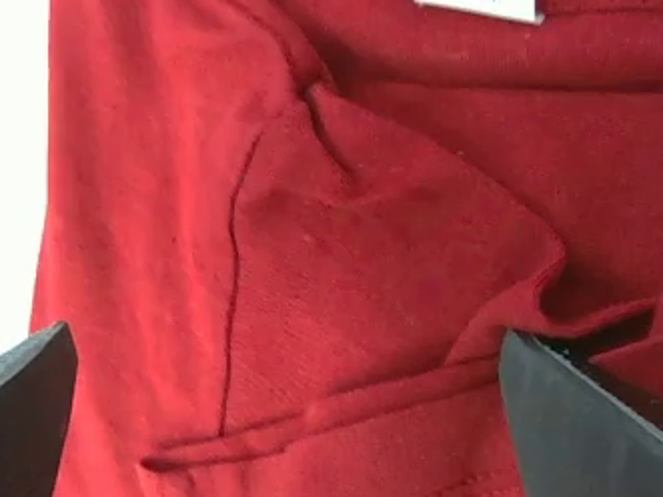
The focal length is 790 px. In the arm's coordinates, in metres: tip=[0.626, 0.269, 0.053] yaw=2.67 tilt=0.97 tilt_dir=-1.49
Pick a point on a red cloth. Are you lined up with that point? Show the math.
Red cloth: pixel (325, 181)
Going straight down, the gripper lands at: (326, 335)
Offset right in the picture ≈ 0.000 m
Offset up in the picture ≈ 0.031 m
Picture right, in the arm's axes = (cos(yaw), sin(yaw)) = (cos(2.67), sin(2.67)) = (-0.891, 0.454)
Picture up, in the arm's axes = (-sin(yaw), cos(yaw)) = (-0.454, -0.891)
Move = offset right * picture right + offset up * picture up = 0.000 * (-0.891, 0.454) + 0.031 * (-0.454, -0.891) = (-0.014, -0.028) m
Goal = tip + move = (0.626, 0.269) + (-0.014, -0.028) = (0.612, 0.241) m
Length of the move = sqrt((-0.014)^2 + (-0.028)^2) = 0.031 m
Lined up (within 0.02 m)? 0.031 >= 0.02, so no
